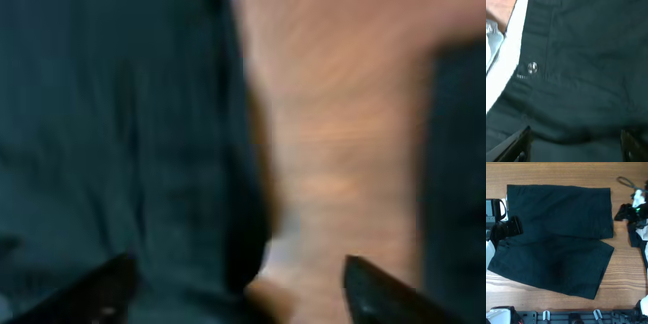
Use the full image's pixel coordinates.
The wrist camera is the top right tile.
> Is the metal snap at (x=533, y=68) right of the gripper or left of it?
left
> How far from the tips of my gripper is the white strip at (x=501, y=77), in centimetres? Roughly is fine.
17
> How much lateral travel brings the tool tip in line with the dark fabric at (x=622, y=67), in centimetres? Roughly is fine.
right by 8
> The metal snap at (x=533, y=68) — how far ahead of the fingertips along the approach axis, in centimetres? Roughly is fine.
14
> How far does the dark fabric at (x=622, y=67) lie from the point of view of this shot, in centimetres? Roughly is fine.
26
